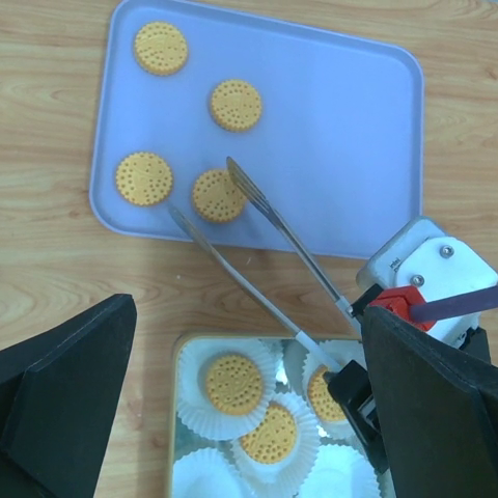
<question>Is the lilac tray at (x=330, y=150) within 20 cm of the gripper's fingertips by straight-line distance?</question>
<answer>nope</answer>
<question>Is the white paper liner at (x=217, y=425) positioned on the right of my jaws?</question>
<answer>nope</answer>
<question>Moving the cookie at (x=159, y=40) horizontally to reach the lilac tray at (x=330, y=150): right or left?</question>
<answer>right</answer>
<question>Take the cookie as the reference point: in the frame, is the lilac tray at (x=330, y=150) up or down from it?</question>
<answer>down</answer>
